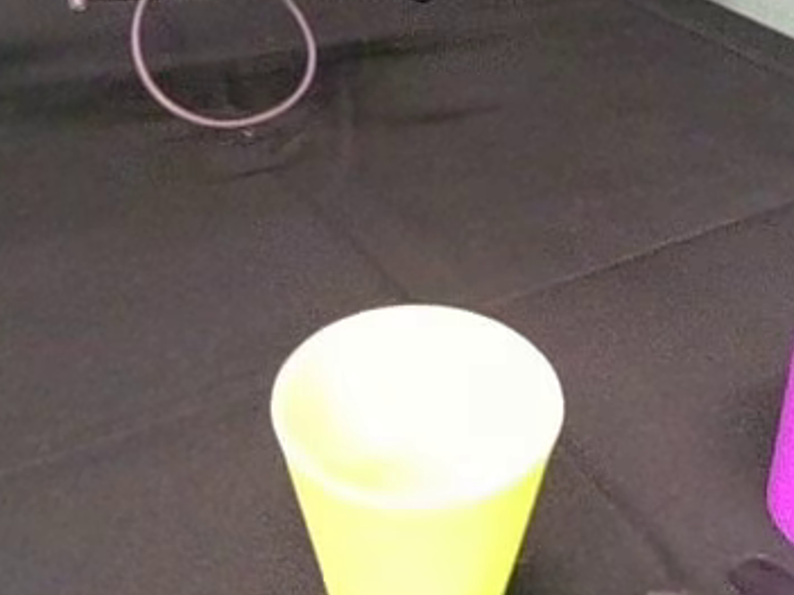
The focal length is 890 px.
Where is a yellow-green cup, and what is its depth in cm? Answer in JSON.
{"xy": [412, 412], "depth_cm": 22.7}
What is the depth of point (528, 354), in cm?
20.6
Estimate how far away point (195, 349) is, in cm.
33.5
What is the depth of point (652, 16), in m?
0.60
